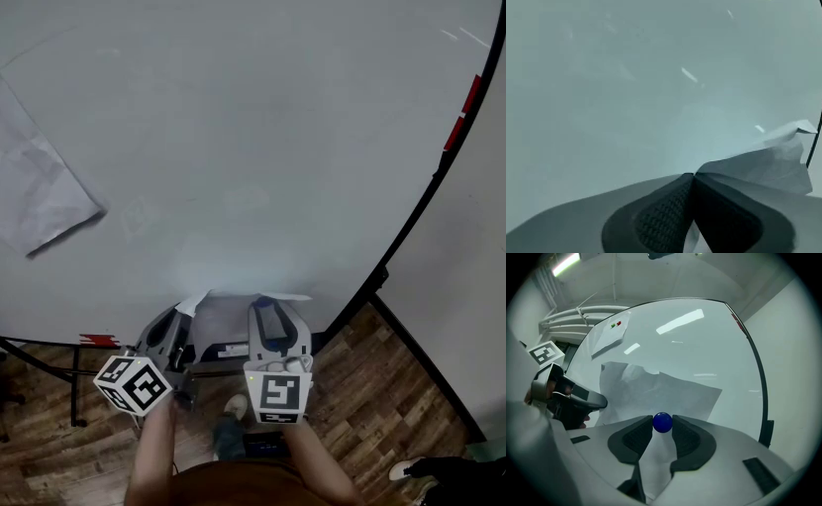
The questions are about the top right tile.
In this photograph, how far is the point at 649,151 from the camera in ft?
0.376

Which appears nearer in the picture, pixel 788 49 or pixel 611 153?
pixel 611 153

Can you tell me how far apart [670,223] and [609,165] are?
2.04 inches

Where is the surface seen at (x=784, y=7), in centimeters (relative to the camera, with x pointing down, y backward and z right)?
(-17.5, -15.4, 18.0)

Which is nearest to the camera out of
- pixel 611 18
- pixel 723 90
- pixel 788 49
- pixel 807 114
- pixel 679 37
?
pixel 611 18

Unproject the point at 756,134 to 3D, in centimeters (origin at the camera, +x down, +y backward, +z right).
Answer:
(1.2, -16.8, 10.7)

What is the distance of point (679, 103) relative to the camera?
11.6cm

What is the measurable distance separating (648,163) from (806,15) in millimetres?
404

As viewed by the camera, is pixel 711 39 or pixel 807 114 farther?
pixel 807 114

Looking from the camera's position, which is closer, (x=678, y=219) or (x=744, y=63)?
(x=678, y=219)

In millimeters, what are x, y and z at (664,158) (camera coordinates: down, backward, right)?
(24, -121, 0)

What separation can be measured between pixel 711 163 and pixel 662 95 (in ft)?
0.269

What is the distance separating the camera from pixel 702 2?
10.2 centimetres

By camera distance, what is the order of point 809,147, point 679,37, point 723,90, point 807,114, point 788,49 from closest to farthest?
point 679,37 < point 723,90 < point 788,49 < point 807,114 < point 809,147

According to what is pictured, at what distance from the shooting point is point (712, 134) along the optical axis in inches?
5.40

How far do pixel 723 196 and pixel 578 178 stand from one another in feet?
0.284

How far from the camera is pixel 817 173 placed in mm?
778

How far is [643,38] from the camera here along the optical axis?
0.093 metres

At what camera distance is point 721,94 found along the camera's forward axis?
0.131 metres

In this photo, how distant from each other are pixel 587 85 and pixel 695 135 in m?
0.086

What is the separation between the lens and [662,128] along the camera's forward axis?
0.376ft

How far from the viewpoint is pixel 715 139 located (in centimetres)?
14.0

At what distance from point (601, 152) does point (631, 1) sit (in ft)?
0.321
